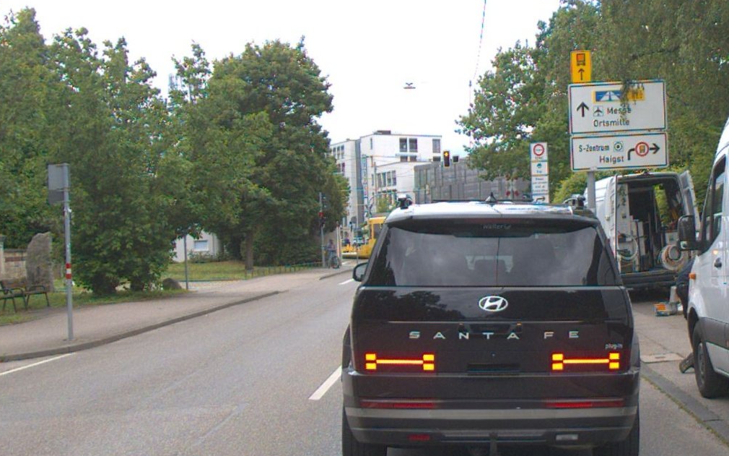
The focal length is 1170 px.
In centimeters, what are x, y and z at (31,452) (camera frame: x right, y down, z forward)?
(-250, 162, 915)

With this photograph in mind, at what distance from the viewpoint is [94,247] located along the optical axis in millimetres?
34486

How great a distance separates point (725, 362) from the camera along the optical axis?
9920 mm

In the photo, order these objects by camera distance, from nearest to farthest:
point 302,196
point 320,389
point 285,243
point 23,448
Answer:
point 23,448 → point 320,389 → point 302,196 → point 285,243

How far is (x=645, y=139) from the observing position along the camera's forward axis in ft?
77.1

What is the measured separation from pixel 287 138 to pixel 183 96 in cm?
2309

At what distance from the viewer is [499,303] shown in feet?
21.5

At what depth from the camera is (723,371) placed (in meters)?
10.2

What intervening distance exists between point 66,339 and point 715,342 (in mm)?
13982

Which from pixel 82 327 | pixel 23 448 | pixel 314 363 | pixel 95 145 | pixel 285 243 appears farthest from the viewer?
pixel 285 243

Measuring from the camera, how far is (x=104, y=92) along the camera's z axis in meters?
32.5

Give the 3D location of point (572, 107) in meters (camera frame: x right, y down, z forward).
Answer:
(4.29, -2.39, 23.89)

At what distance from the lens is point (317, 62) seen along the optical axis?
211 ft

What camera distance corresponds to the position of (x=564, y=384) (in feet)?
21.5

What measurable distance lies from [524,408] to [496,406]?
165 millimetres

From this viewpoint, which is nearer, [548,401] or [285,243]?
[548,401]

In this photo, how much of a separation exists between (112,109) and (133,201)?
299 centimetres

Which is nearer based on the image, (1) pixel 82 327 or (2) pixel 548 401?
(2) pixel 548 401

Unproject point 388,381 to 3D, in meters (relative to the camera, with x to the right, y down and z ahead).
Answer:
(0.14, 0.83, 6.62)

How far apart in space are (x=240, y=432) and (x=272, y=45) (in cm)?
5388

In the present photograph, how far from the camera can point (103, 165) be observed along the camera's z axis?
33314mm

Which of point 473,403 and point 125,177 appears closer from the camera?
point 473,403

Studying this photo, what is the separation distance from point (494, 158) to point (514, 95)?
4192mm
